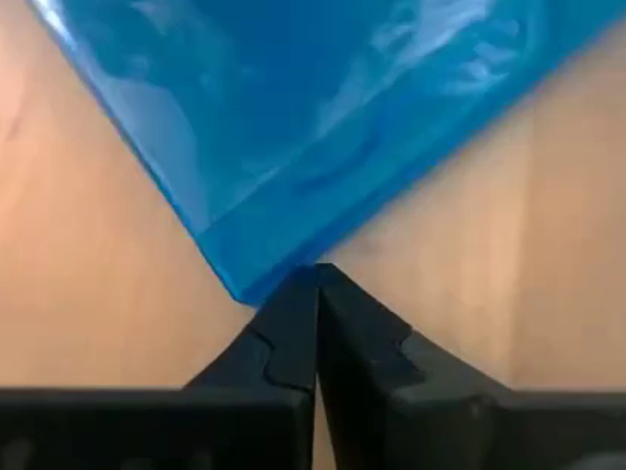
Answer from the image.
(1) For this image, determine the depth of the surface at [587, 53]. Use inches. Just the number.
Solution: 3.8
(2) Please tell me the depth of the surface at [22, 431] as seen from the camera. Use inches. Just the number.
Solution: 1.3
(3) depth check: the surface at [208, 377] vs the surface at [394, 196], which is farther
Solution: surface at [394, 196]
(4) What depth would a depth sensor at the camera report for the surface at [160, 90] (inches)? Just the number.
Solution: 4.1
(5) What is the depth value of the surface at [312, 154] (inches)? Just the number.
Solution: 3.9
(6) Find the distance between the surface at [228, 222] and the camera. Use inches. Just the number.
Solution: 3.8
